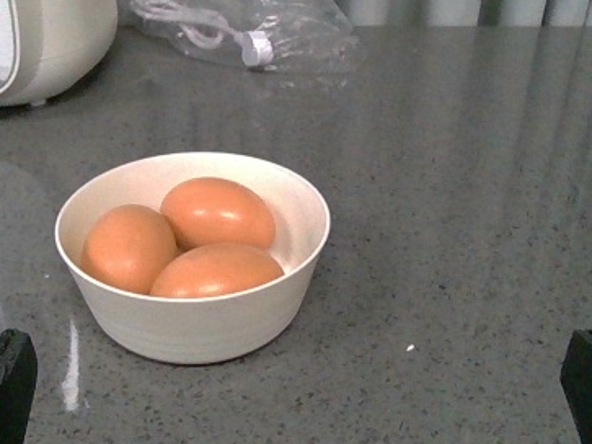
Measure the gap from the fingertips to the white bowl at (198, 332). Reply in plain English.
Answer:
Straight-line range from the fingertips to the white bowl: 151 millimeters.
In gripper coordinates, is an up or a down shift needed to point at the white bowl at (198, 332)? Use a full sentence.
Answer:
For pointing at the white bowl at (198, 332), the required vertical shift in the gripper's own frame is down.
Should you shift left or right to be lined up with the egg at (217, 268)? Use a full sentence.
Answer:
Aligning the TCP with the egg at (217, 268) requires a shift to the left.
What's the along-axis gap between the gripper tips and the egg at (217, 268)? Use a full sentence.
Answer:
Along where the gripper points, the separation between its tips and the egg at (217, 268) is 132 millimeters.
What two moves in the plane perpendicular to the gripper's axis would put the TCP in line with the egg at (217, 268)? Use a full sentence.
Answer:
To center the egg at (217, 268) on the tool axis, the gripper moves 15 millimeters to the left and 81 millimeters down.
